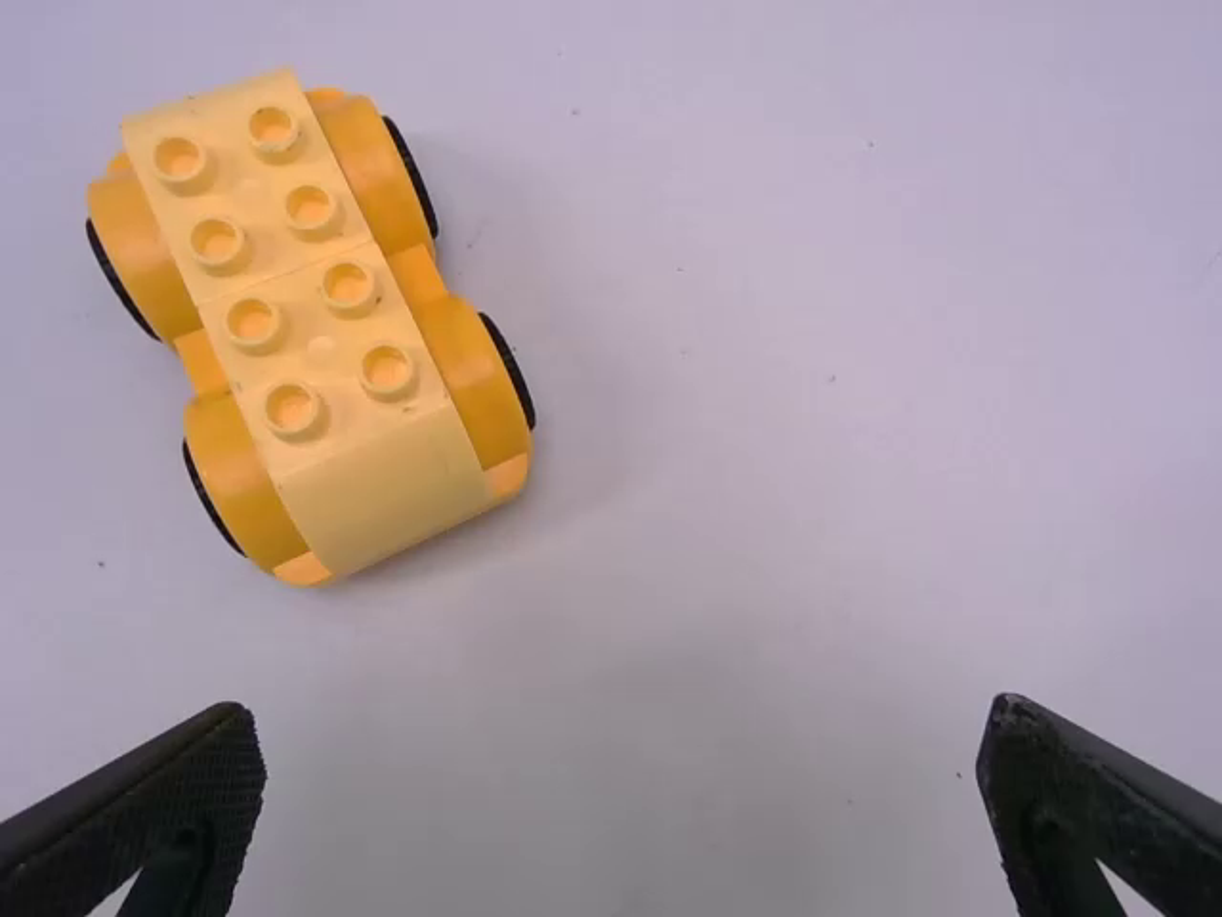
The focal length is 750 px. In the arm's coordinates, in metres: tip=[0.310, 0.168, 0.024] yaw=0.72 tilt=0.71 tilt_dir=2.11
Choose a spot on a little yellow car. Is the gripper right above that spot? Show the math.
Little yellow car: at (316, 335)
Where the gripper would land: (574, 707)
Gap right in the image ≈ -0.047 m
Gap up in the image ≈ 0.063 m
Image right, in the arm's axes = (cos(yaw), sin(yaw)) = (cos(0.72), sin(0.72)) = (0.752, 0.659)
Image up, in the arm's axes = (-sin(yaw), cos(yaw)) = (-0.659, 0.752)
Move = gap right * image right + gap up * image up = -0.047 * (0.752, 0.659) + 0.063 * (-0.659, 0.752) = (-0.077, 0.016) m
Goal = tip + move = (0.310, 0.168) + (-0.077, 0.016) = (0.233, 0.184) m
Distance to move = sqrt((-0.077)^2 + 0.016^2) = 0.079 m
Lined up (within 0.02 m)? 0.079 >= 0.02, so no
